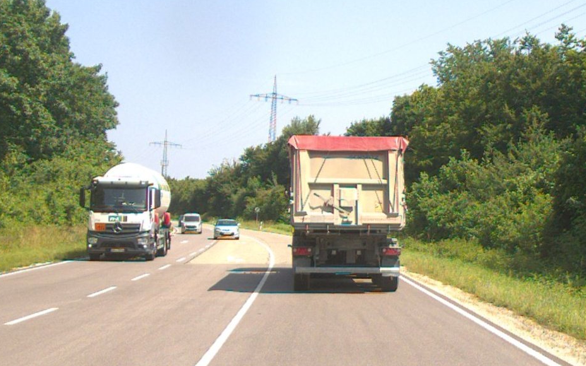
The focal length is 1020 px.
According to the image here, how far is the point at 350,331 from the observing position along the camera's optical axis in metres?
14.5

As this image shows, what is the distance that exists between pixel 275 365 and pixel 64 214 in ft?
182

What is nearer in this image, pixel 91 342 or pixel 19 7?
pixel 91 342

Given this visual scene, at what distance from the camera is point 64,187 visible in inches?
2617

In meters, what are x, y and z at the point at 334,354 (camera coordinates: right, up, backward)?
(0.48, -1.93, -11.97)

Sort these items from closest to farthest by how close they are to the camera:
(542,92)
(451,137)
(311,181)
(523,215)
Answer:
(311,181)
(523,215)
(542,92)
(451,137)

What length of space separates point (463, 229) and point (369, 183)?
25491 mm

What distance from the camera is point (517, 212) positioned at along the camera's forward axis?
141ft

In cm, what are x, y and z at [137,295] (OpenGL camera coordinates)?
(-322, -225, -2153)

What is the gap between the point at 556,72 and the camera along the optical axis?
63236 millimetres

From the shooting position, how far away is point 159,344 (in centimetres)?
1290

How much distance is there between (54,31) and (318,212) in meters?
57.0

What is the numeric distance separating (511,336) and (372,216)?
796cm

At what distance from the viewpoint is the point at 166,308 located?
18592 millimetres

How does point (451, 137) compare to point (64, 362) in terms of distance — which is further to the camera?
point (451, 137)

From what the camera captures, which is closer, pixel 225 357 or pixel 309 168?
pixel 225 357

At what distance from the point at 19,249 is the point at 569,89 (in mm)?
34256

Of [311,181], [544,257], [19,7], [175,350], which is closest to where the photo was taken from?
[175,350]

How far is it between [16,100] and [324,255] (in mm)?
47548

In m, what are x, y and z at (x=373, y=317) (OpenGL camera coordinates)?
(1.33, -2.12, -16.71)

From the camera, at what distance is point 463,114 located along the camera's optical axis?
6705 cm

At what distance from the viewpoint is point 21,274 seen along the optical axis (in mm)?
29986

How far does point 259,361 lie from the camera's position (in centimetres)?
1138
